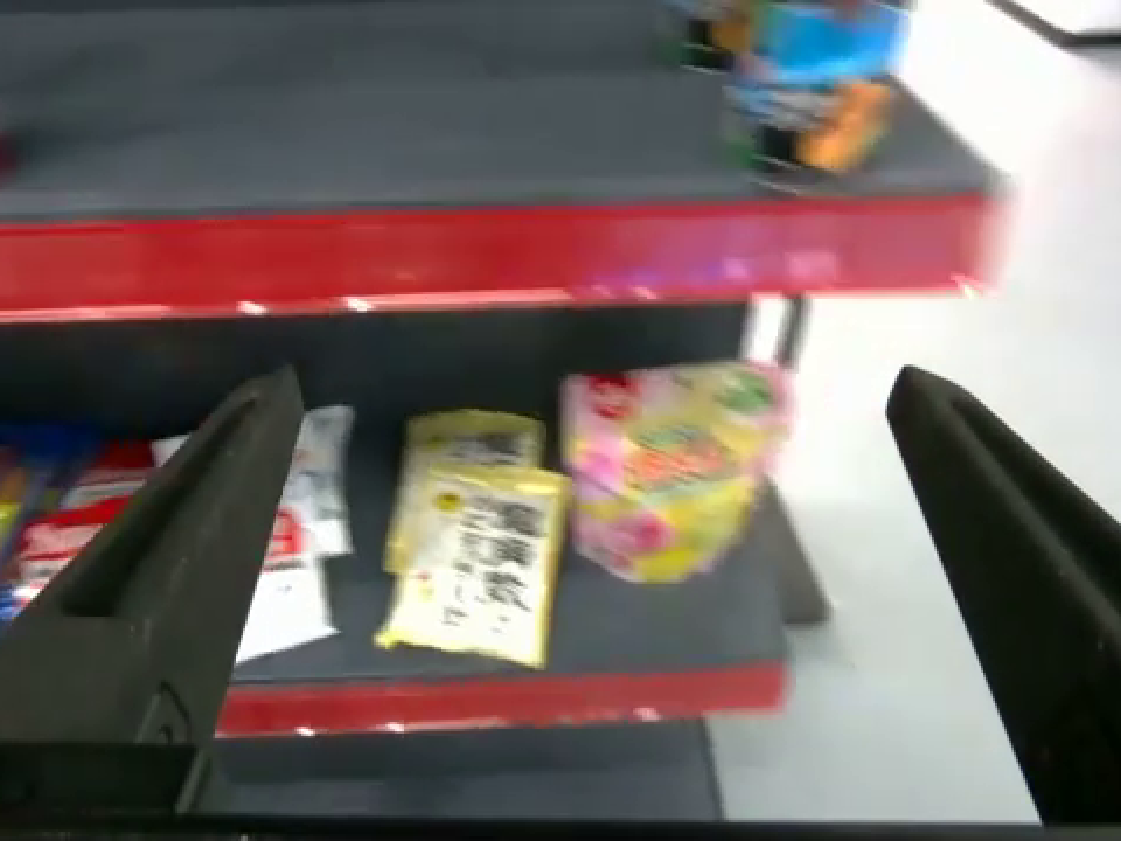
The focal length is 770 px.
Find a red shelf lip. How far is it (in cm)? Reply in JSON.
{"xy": [564, 255], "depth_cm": 31.9}
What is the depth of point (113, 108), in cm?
40.0
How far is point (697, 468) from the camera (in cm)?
60.8
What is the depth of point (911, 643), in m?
1.230
